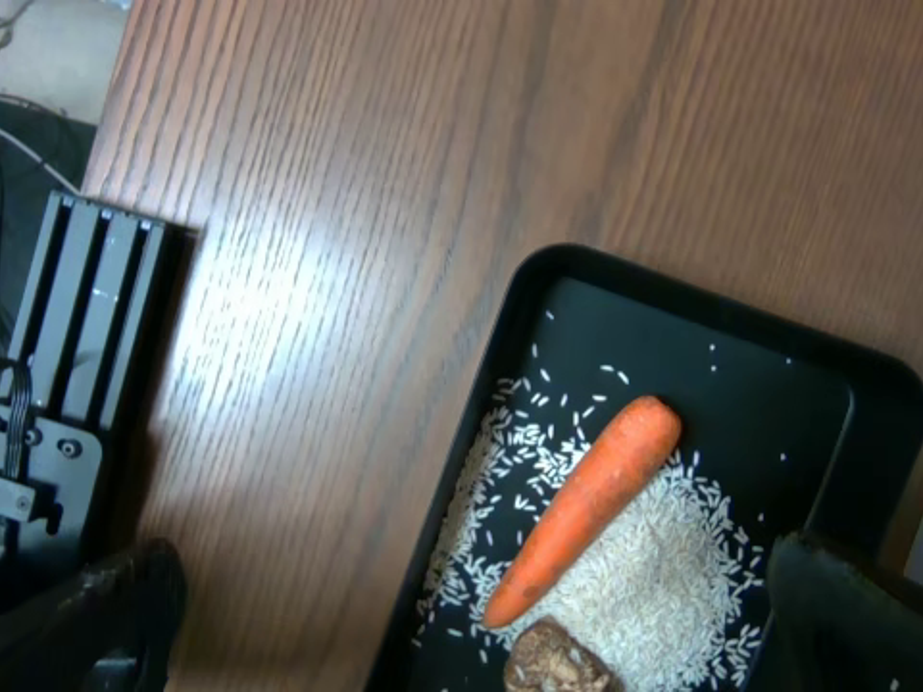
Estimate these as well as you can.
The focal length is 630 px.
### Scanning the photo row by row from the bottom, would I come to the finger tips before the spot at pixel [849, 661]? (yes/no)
No

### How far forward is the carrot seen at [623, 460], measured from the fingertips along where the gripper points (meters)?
0.156 meters

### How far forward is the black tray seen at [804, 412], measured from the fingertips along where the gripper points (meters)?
0.184 meters

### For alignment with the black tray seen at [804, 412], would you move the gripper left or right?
Right

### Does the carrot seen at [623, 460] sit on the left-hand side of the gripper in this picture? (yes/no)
No

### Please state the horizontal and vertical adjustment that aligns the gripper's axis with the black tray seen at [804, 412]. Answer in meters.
Right: 0.158 meters, down: 0.087 meters

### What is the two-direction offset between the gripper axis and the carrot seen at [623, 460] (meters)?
Right: 0.065 meters, down: 0.095 meters

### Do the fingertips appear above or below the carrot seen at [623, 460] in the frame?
Below

